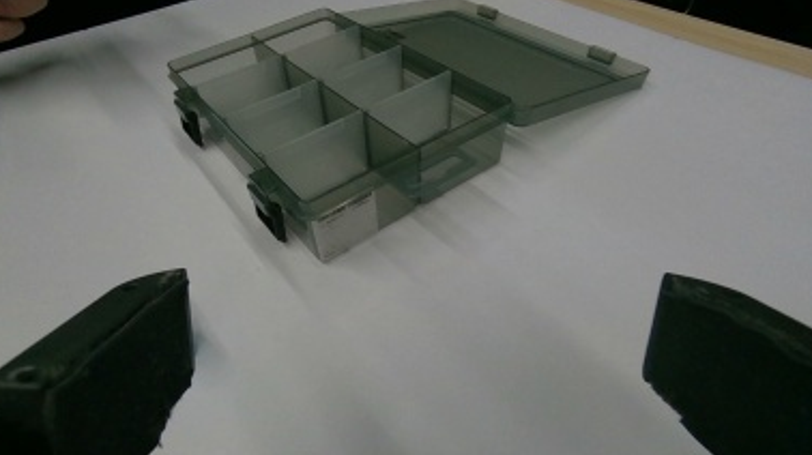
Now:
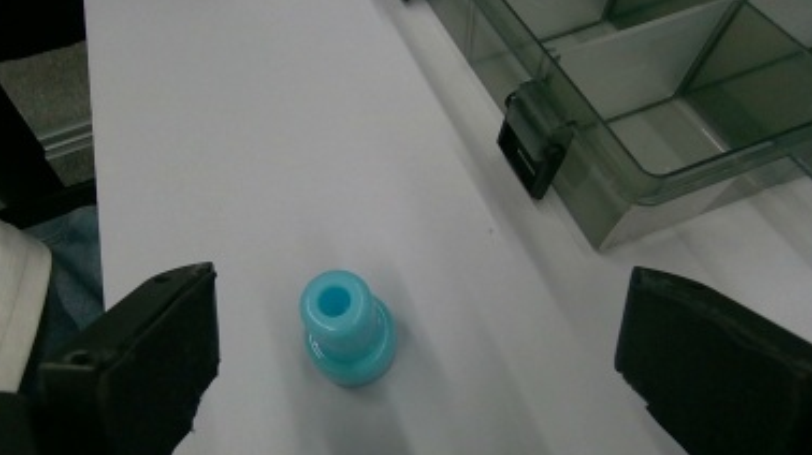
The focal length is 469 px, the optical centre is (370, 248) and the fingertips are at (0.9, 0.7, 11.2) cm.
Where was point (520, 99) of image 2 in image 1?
[252, 184]
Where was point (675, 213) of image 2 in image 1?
[355, 227]
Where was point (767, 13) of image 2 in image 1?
[379, 119]
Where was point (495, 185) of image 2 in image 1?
[260, 241]
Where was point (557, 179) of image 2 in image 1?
[287, 225]
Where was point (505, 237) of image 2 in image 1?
[268, 269]
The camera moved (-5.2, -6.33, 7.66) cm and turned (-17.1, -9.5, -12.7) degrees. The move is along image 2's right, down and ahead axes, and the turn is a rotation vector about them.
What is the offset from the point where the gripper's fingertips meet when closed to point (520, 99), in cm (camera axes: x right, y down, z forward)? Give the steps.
Same point in image 1: (252, 184)
Lens distortion: small
Corrected for the turn = (252, 184) rotated by (17.1, 9.5, 12.7) degrees = (359, 17)
Shift in x = 359 − 520 = -161 px
Pixels from centre = 359 − 370 = -11 px
Depth = (focal length × move right − pixels from centre × move ahead) ÷ shift = (469 × (-5.2) − (-11) × 7.66) ÷ (-161) = (-2438.8 − (-84.26)) ÷ (-161) = -2354.54 ÷ (-161) = 14.6 cm
Right of the camera = (x − centre x) × depth ÷ focal length = (520 − 370) × 14.6 ÷ 469 = 4.7 cm
Down from the camera = (y − centre y) × depth ÷ focal length = (99 − 248) × 14.6 ÷ 469 = -4.6 cm
Offset = (right, down, depth) − fingertips = (4.7, -4.6, 14.6) − (0.9, 0.7, 11.2) = (3.8, -5.3, 3.4) cm
Between the fingers? no
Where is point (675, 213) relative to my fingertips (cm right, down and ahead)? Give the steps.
Same point in image 1: (355, 227)
Lens distortion: small
Corrected for the turn = (355, 227) rotated by (17.1, 9.5, 12.7) degrees = (456, 86)
Shift in x = 456 − 675 = -219 px
Pixels from centre = 456 − 370 = 86 px
Depth = (focal length × move right − pixels from centre × move ahead) ÷ shift = (469 × (-5.2) − 86 × 7.66) ÷ (-219) = (-2438.8 − 658.76) ÷ (-219) = -3097.56 ÷ (-219) = 14.1 cm
Right of the camera = (x − centre x) × depth ÷ focal length = (675 − 370) × 14.1 ÷ 469 = 9.2 cm
Down from the camera = (y − centre y) × depth ÷ focal length = (213 − 248) × 14.1 ÷ 469 = -1.1 cm
Offset = (right, down, depth) − fingertips = (9.2, -1.1, 14.1) − (0.9, 0.7, 11.2) = (8.3, -1.8, 2.9) cm
Between the fingers? no
